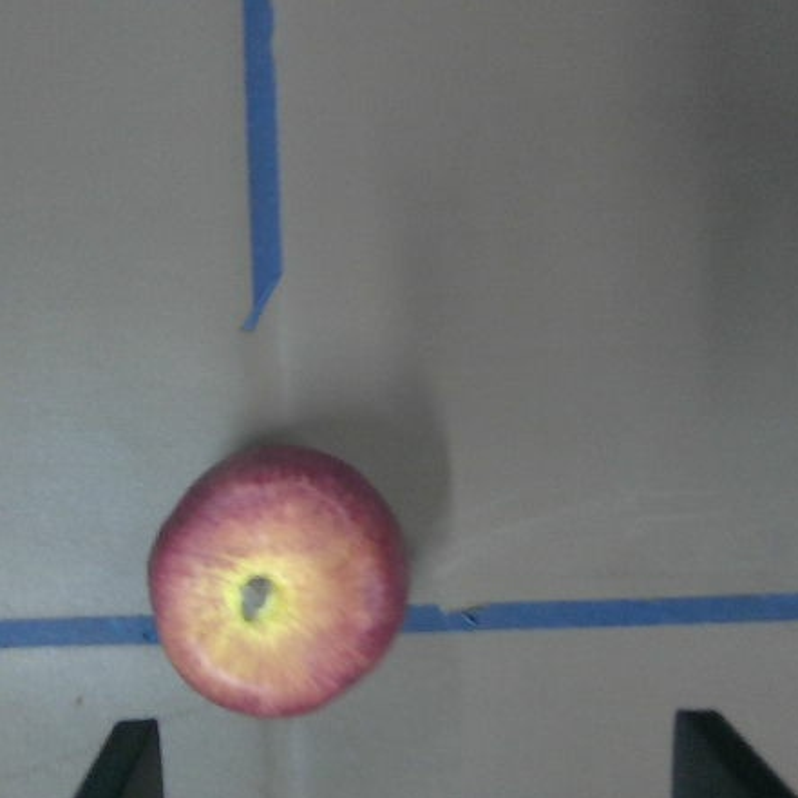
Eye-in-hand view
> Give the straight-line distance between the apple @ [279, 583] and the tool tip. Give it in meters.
I'd put it at 0.075 meters.
